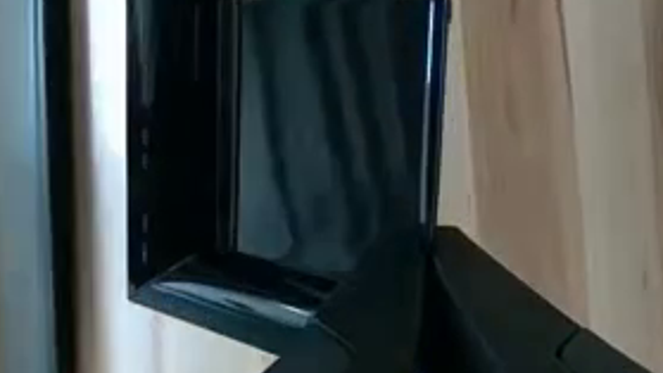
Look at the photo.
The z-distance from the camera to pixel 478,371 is 0.076 m.
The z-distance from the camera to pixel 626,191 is 0.253 m.
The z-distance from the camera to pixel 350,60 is 0.119 m.
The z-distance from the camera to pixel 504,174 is 0.286 m.
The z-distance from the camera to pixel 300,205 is 0.126 m.
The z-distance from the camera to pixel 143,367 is 0.467 m.
